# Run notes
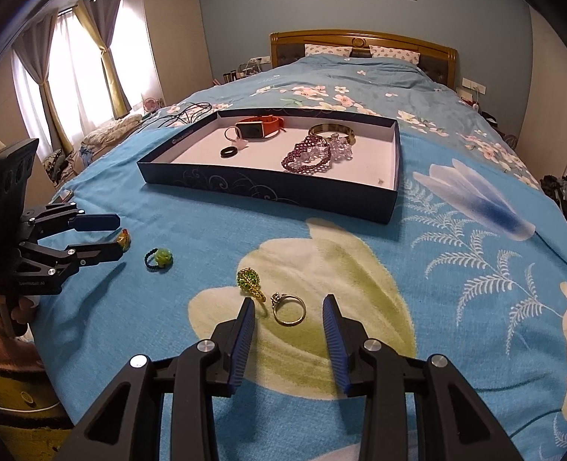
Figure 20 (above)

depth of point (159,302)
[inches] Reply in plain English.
About 5.4 inches from the camera.

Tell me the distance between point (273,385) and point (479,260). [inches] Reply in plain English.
Roughly 6.8 inches in a straight line.

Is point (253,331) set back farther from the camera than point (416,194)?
no

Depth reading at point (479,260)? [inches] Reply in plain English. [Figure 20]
5.1 inches.

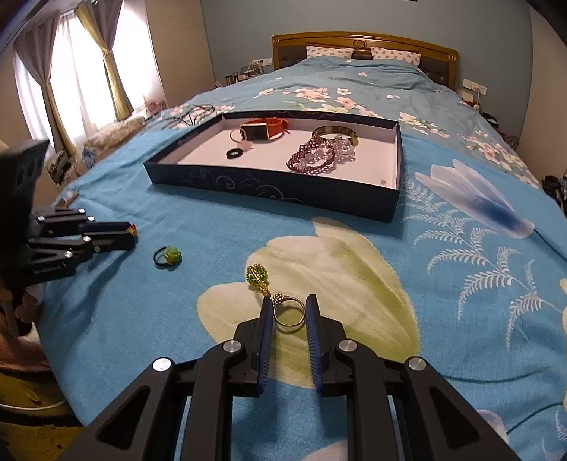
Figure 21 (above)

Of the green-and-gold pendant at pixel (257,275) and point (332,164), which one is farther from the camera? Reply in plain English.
Farther: point (332,164)

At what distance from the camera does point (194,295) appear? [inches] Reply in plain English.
About 5.7 inches from the camera.

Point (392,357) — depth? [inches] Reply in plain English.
3.9 inches from the camera.

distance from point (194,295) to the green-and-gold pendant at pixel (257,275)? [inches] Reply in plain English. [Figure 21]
Close to 1.8 inches.

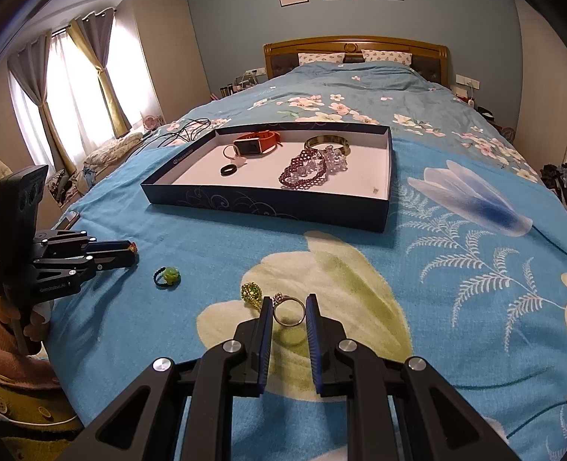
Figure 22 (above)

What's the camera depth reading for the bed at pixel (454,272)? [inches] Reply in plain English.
Looks like 5.2 inches.

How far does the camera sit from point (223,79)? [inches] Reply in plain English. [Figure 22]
Close to 93.4 inches.

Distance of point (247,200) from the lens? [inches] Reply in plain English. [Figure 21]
Point (247,200) sits about 8.3 inches away.

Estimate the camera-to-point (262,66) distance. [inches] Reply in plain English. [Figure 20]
Maybe 82.7 inches.

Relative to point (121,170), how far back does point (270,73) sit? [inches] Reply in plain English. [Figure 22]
Depth difference is 62.3 inches.

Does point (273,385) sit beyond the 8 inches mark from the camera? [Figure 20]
no

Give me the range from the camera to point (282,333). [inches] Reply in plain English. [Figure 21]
Looks like 4.7 inches.

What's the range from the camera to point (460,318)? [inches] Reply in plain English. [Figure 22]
Point (460,318) sits about 4.2 inches away.

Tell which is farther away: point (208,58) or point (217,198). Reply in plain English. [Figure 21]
Point (208,58) sits farther back.

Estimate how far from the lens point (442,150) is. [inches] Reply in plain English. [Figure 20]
It's about 9.9 inches away.

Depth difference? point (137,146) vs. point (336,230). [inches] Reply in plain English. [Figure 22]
Close to 67.3 inches.

